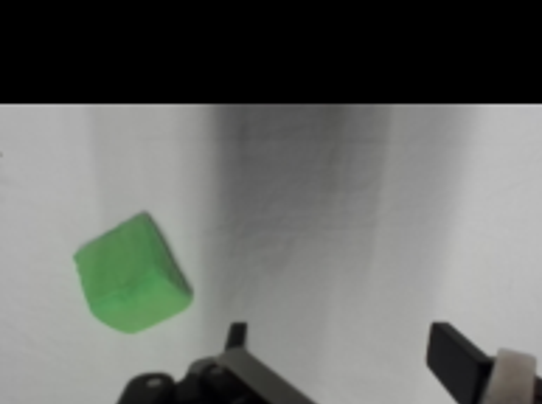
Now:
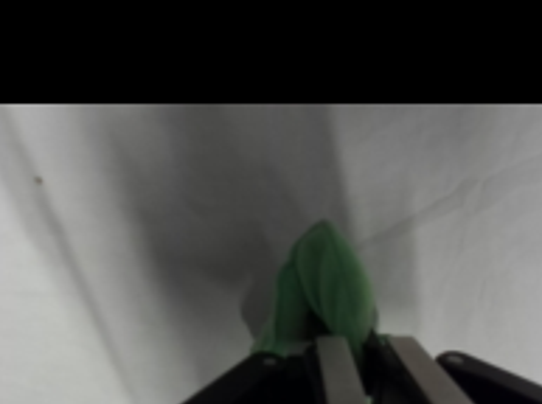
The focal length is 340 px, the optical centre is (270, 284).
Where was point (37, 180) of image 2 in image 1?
[2, 154]
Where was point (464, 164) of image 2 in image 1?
[239, 211]
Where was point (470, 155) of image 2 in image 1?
[242, 207]
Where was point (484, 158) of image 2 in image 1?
[249, 211]
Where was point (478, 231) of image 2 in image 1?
[244, 248]
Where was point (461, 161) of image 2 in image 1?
[237, 209]
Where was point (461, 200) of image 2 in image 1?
[236, 229]
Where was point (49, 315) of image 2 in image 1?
out of view
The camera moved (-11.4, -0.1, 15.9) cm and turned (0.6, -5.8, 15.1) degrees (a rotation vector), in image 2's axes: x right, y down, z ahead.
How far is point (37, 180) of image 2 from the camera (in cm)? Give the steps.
In image 1: (2, 154)
Lens distortion: small
With the camera's turn undone = (2, 154) rotated by (-0.6, 5.8, -15.1) degrees = (33, 232)
Shift in y = 232 - 180 = 52 px
Pixels from centre = 232 - 284 = -52 px
Depth = (focal length × move down - pixels from centre × move ahead) / shift = (340 × (-0.1) - (-52) × 15.9) / 52 = (-34 - (-826.8)) / 52 = 792.8 / 52 = 15.2 cm
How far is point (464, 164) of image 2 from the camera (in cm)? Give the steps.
In image 1: (239, 211)
Lens distortion: small
With the camera's turn undone = (239, 211) rotated by (-0.6, 5.8, -15.1) degrees = (256, 221)
Shift in x = 256 - 464 = -208 px
Pixels from centre = 256 - 270 = -14 px
Depth = (focal length × move right - pixels from centre × move ahead) / shift = (340 × (-11.4) - (-14) × 15.9) / (-208) = (-3876 - (-222.6)) / (-208) = -3653.4 / (-208) = 17.6 cm
